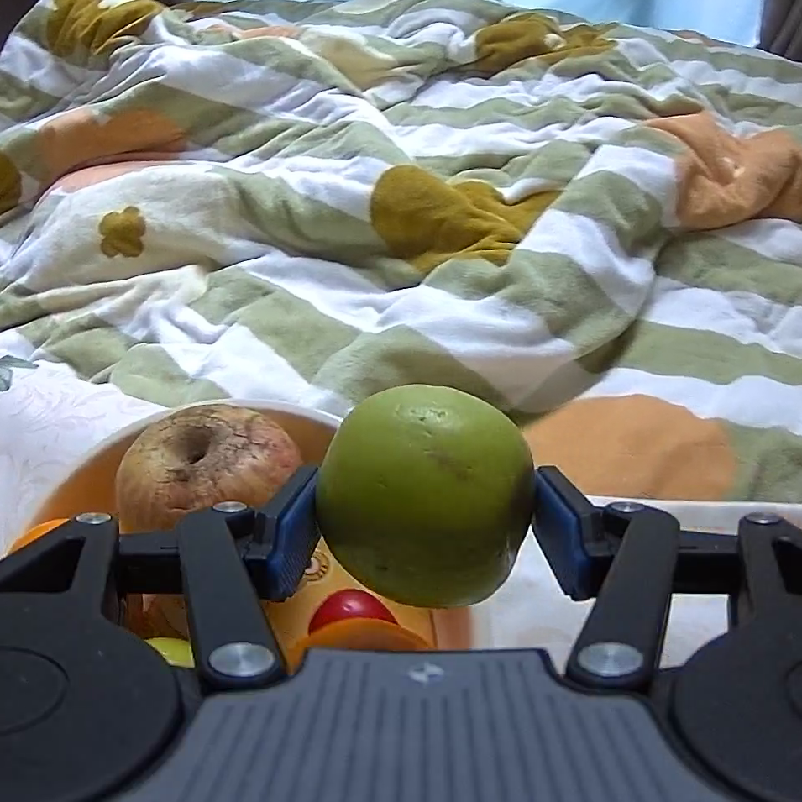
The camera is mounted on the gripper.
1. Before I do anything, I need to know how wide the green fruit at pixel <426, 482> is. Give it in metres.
0.043 metres
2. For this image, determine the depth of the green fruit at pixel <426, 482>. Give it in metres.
0.113 metres
